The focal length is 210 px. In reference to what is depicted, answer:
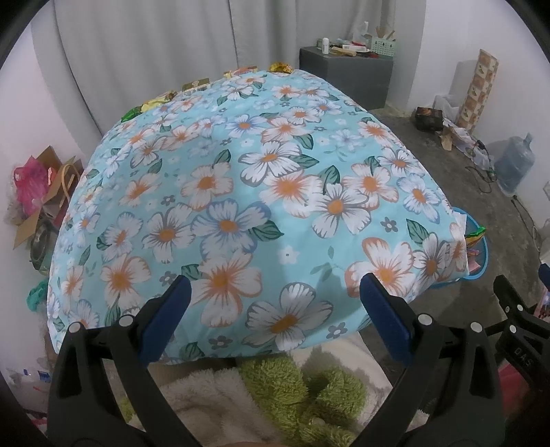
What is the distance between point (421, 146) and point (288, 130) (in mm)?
1186

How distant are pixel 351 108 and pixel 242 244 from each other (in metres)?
0.296

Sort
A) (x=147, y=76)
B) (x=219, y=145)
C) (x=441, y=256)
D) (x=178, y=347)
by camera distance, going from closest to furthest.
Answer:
(x=178, y=347)
(x=441, y=256)
(x=219, y=145)
(x=147, y=76)

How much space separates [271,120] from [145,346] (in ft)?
1.011

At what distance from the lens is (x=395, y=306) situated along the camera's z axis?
75mm

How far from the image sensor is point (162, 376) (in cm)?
15.8

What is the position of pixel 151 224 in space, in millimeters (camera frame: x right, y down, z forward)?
(-137, 5, 203)

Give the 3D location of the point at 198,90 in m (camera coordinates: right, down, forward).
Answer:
(-0.188, -0.311, 0.414)

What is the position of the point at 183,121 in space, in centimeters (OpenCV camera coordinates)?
(-17.0, -18.0, 32.8)

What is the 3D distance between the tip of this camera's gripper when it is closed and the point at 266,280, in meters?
0.040

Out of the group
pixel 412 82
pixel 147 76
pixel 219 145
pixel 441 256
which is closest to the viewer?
pixel 441 256

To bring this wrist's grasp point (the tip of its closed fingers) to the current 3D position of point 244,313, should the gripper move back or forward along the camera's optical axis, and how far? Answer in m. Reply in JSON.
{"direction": "forward", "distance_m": 0.023}

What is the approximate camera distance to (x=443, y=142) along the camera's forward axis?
102.5 centimetres

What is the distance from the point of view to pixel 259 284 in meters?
0.166

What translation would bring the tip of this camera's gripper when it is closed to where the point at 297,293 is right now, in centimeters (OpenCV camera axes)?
(1.7, 2.3, 2.9)

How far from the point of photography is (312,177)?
0.222 metres

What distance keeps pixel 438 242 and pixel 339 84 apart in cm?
120.2

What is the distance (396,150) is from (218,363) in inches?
13.57

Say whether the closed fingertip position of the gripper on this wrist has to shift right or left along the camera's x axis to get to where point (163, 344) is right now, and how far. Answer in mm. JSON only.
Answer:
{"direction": "left", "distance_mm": 48}

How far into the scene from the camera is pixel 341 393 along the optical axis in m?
0.138

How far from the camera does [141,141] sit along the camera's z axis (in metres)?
0.307

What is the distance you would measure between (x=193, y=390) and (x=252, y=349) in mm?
88

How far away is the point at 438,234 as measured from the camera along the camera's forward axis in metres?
0.178

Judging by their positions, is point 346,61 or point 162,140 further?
point 346,61

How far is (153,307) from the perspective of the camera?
0.240ft

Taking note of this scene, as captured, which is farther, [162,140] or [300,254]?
[162,140]

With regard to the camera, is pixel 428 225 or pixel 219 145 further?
pixel 219 145
